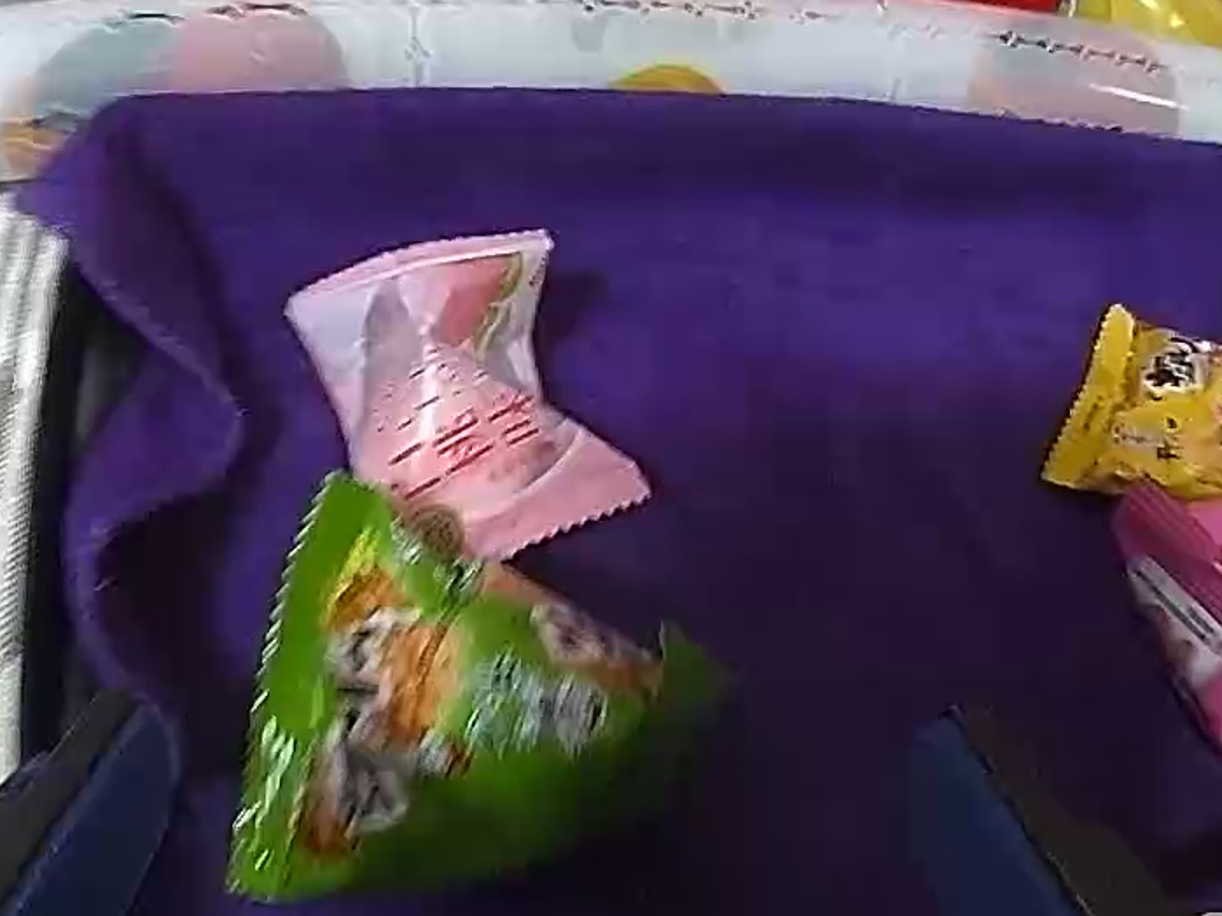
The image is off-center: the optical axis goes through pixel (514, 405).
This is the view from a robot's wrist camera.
Tell me the coordinates of the green packet in the camera's frame of reference, where the axes are x right, y up, z backward, in inches.
Answer: -0.5, -1.7, -5.9
